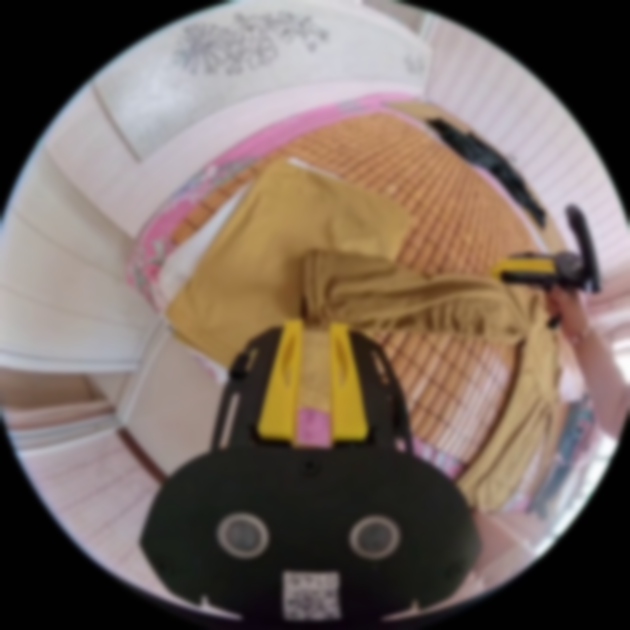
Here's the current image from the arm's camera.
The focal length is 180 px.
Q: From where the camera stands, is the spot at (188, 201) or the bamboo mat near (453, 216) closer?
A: the spot at (188, 201)
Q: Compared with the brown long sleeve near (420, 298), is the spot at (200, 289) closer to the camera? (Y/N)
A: Y
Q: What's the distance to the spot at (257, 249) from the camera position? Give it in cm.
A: 26 cm
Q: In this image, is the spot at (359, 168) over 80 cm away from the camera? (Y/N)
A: N
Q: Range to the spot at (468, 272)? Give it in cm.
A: 34 cm
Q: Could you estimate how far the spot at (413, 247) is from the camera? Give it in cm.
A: 33 cm
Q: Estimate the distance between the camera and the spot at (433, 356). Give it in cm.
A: 30 cm
